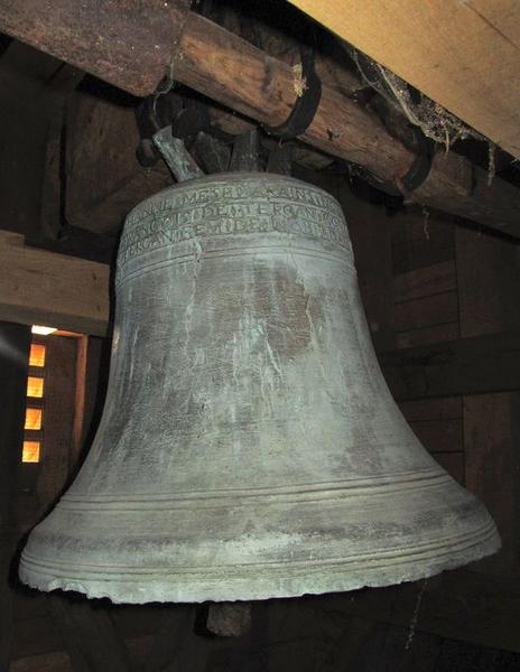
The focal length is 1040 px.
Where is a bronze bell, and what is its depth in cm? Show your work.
Location: (249, 418)
Edges: (219, 176), (269, 596)
Size in pixels = √((269 − 219)² + (596 − 176)²) = 423 px
True size ≈ 83.3 cm
Distance = focal length × true size / size in pixels = 1040 × 83.3 / 423 = 204.8 cm
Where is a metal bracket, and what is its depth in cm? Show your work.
Location: (302, 102)
Edges: (288, 139), (313, 52)
Size in pixels = √((313 − 288)² + (139 − 52)²) = 91 px
True size ≈ 19.0 cm
Distance = focal length × true size / size in pixels = 1040 × 19.0 / 91 = 217.1 cm
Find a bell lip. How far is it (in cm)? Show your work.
Location: (261, 585)
Edges: (22, 581), (500, 544)
Size in pixels = √((500 − 22)² + (581 − 544)²) = 479 px
True size ≈ 82.9 cm
Distance = focal length × true size / size in pixels = 1040 × 82.9 / 479 = 180.0 cm
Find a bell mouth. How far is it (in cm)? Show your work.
Location: (259, 549)
Edges: (20, 562), (494, 529)
Size in pixels = √((494 − 20)² + (562 − 529)²) = 475 px
True size ≈ 84.2 cm
Distance = focal length × true size / size in pixels = 1040 × 84.2 / 475 = 184.4 cm
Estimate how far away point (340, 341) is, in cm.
220.4
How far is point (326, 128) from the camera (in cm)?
225.2
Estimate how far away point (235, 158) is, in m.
2.39
